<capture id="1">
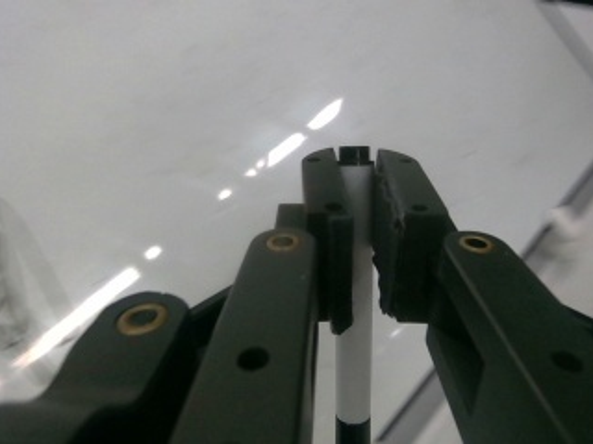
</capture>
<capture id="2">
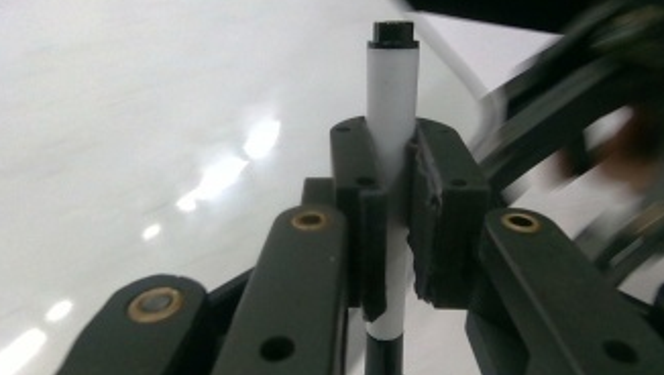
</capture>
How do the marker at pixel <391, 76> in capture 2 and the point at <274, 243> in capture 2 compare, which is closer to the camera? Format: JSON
{"estimate": "point at <274, 243> in capture 2"}
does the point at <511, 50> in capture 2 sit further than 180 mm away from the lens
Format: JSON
{"estimate": true}
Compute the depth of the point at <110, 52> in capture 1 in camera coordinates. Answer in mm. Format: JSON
{"estimate_mm": 185}
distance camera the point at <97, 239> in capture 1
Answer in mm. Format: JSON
{"estimate_mm": 170}
